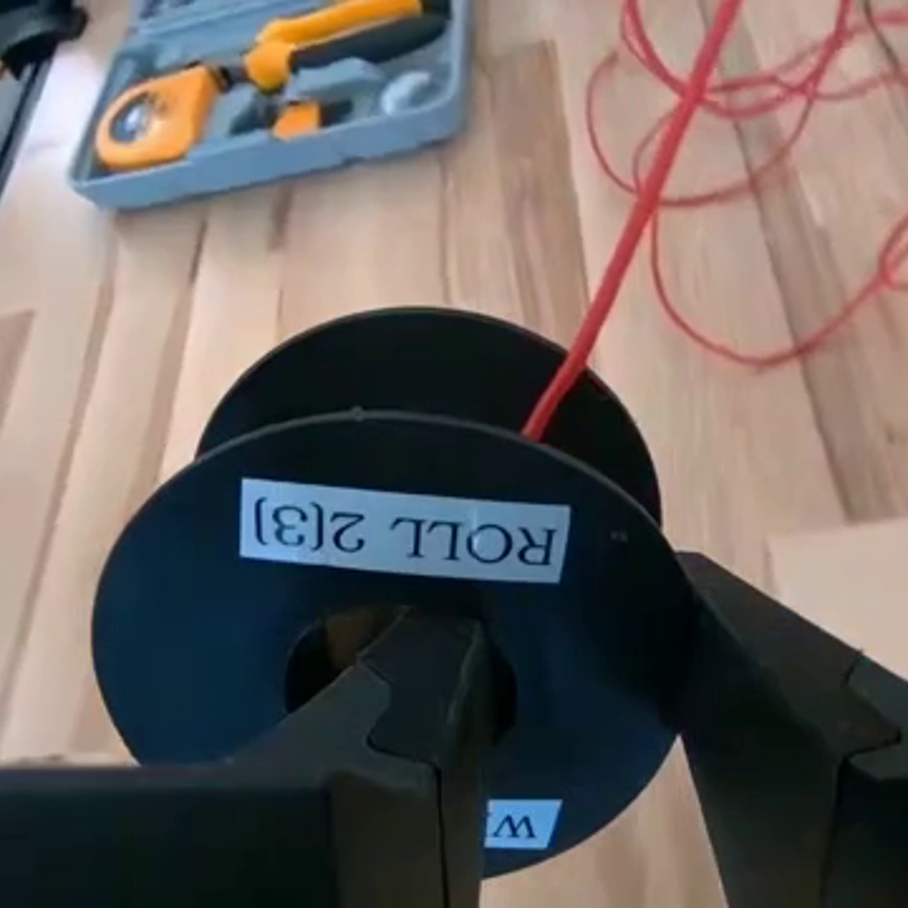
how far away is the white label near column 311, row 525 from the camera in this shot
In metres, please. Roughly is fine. 0.08 metres
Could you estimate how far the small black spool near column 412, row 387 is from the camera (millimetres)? 103 millimetres
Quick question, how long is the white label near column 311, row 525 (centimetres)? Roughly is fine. 3 centimetres
